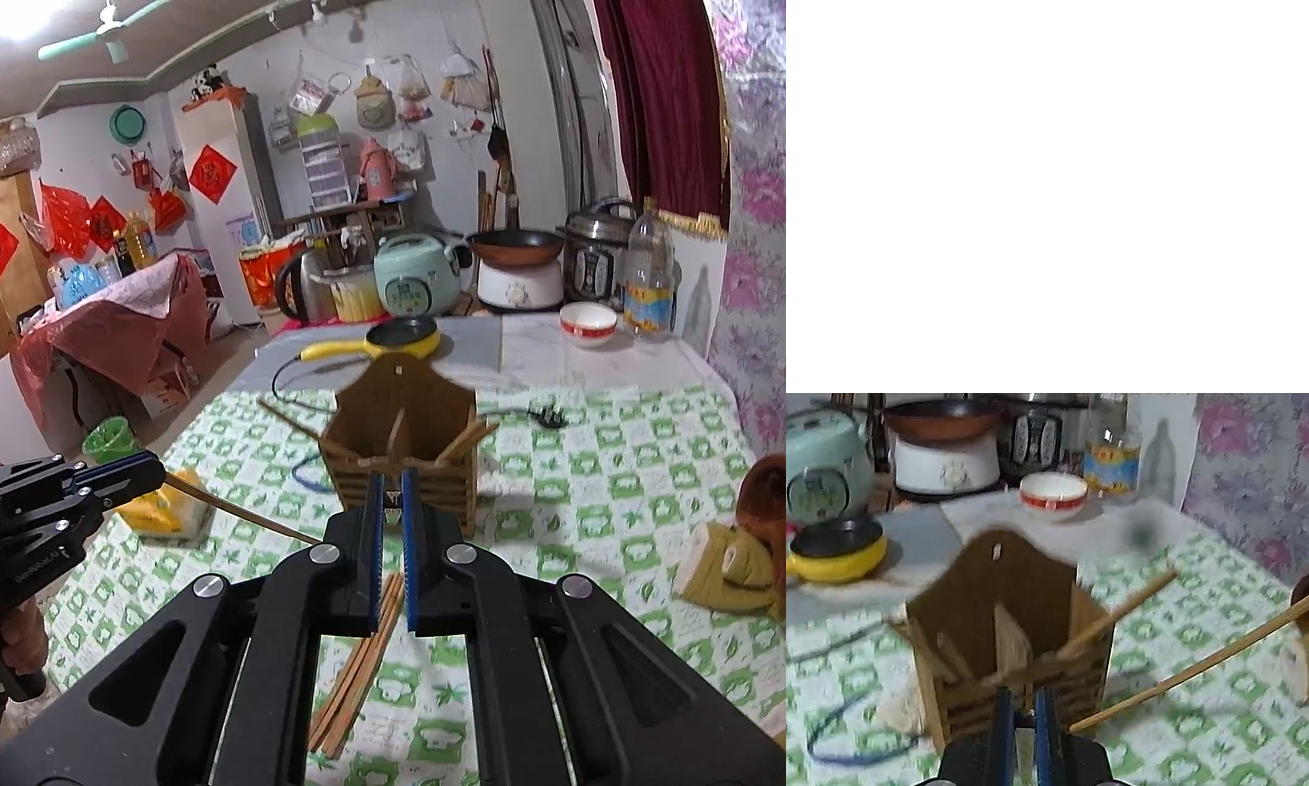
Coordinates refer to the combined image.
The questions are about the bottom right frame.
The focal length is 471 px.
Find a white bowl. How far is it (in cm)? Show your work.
Pixel: (1054, 496)
Opposite edges: (1020, 497), (1087, 497)
Size in the image = 1087 - 1020 = 67 px
True size ≈ 11.5 cm
Depth = focal length × true size / size in the image = 471 × 11.5 / 67 = 80.8 cm
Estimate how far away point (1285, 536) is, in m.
0.734
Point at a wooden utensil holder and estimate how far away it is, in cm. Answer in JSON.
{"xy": [1016, 644], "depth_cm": 34.1}
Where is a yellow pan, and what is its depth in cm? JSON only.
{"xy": [840, 548], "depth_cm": 65.2}
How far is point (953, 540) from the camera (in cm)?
76.8
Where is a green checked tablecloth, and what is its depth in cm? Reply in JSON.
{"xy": [1237, 751], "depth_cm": 39.3}
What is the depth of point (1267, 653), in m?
0.511
